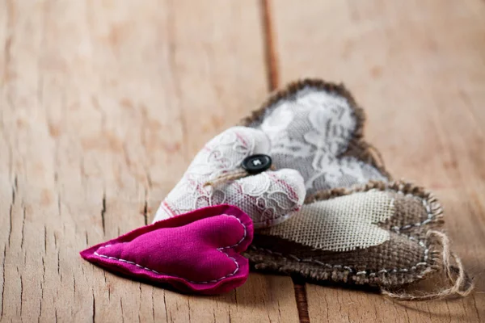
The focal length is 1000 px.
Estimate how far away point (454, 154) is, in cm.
50.1
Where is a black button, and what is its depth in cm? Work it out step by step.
Location: (256, 163)
Endpoints: (242, 165), (271, 161)
Span in the image = sqrt((271 - 242)**2 + (165 - 161)**2) = 29 px
Real span ~ 1.2 cm
Depth = focal length * real span / span in the image = 1000 * 1.2 / 29 = 41.4 cm
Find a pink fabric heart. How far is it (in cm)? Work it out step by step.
Location: (183, 250)
Endpoints: (85, 258), (250, 242)
Span in the image = sqrt((250 - 85)**2 + (258 - 242)**2) = 166 px
Real span ~ 6.4 cm
Depth = focal length * real span / span in the image = 1000 * 6.4 / 166 = 38.6 cm
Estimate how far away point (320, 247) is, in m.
0.402
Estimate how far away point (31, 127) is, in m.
0.486
